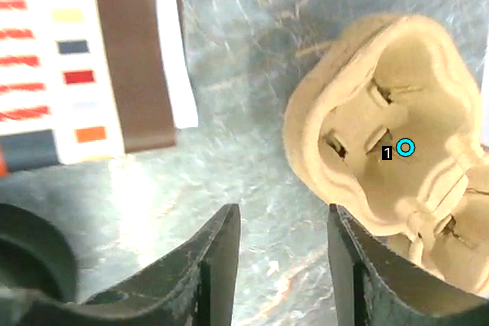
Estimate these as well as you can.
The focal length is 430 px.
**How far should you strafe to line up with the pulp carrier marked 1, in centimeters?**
7.3 cm to the right

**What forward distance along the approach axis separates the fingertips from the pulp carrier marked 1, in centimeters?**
8.9 cm

